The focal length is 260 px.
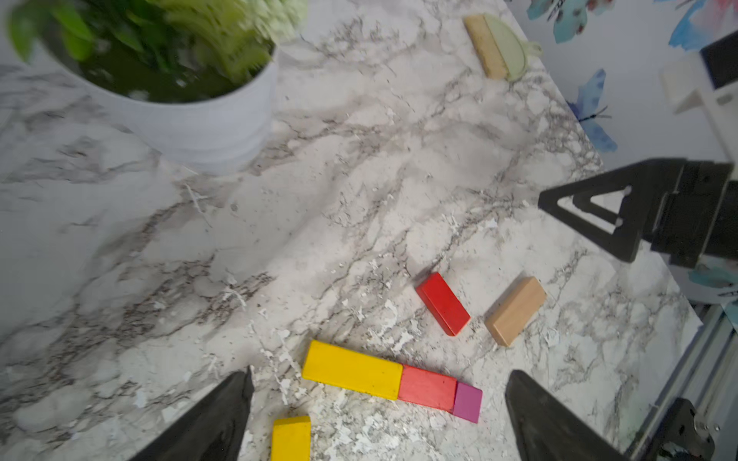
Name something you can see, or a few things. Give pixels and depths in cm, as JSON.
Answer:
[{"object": "magenta cube", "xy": [467, 402], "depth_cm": 26.2}, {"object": "pale green brush", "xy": [501, 48], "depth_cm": 42.8}, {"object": "red bar", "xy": [427, 388], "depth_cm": 25.2}, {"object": "yellow bar", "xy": [351, 375], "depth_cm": 23.4}]

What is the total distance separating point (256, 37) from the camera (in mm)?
148

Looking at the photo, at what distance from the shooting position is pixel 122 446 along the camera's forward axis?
18.9 cm

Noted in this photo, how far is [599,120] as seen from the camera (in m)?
0.471

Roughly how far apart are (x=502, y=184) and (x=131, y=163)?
42.6 centimetres

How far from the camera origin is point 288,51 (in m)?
0.313

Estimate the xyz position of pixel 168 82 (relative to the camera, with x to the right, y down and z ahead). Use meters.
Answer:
(-0.132, -0.093, 0.168)

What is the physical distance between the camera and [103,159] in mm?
228

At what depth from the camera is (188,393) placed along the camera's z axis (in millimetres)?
208

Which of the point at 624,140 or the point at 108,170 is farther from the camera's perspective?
the point at 624,140

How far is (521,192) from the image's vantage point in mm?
379

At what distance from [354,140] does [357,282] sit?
0.159 meters

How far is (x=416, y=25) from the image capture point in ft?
1.291

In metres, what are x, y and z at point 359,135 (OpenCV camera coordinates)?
(-0.016, -0.114, 0.316)

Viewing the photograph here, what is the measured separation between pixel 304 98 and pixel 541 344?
405 mm

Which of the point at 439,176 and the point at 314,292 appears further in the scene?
the point at 439,176

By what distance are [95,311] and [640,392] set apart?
0.621 m

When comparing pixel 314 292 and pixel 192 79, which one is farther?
pixel 314 292
